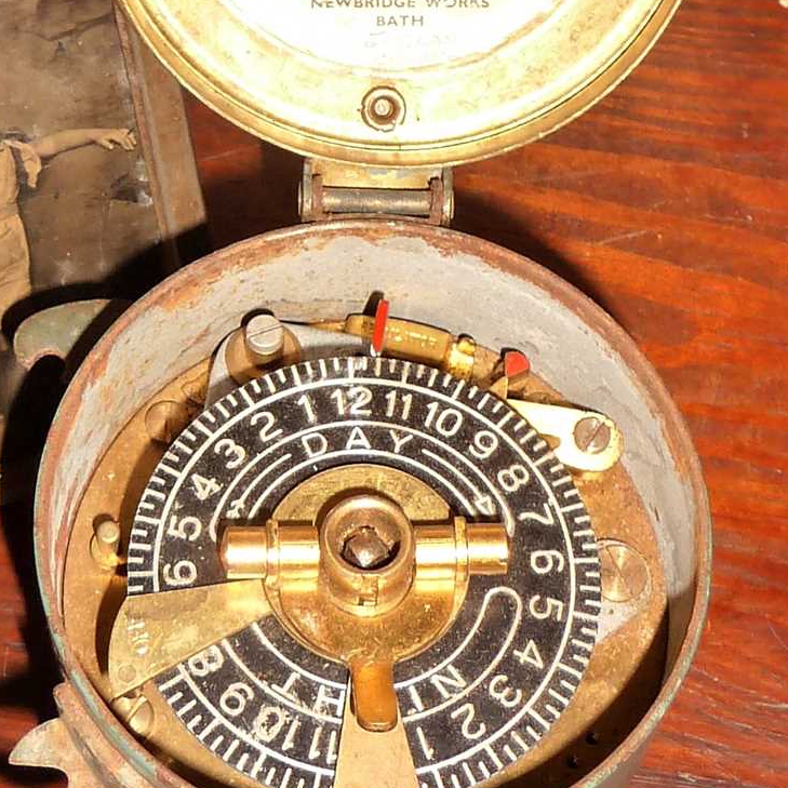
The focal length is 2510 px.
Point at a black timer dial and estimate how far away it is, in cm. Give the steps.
Pixel: (439, 680)
Endpoints: (160, 463), (582, 677)
Apparent size = √((582 - 160)² + (677 - 463)²) = 473 px
Physical size ≈ 7.2 cm
Depth = focal length · physical size / apparent size = 2510 · 7.2 / 473 = 38.2 cm
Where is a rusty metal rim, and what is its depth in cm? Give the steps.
Pixel: (676, 450)
Endpoints: (48, 629), (699, 459)
Apparent size = √((699 - 48)² + (629 - 459)²) = 673 px
Physical size ≈ 10.1 cm
Depth = focal length · physical size / apparent size = 2510 · 10.1 / 673 = 37.7 cm
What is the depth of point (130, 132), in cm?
43.3
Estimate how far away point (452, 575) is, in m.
0.38
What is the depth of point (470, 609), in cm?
38.2
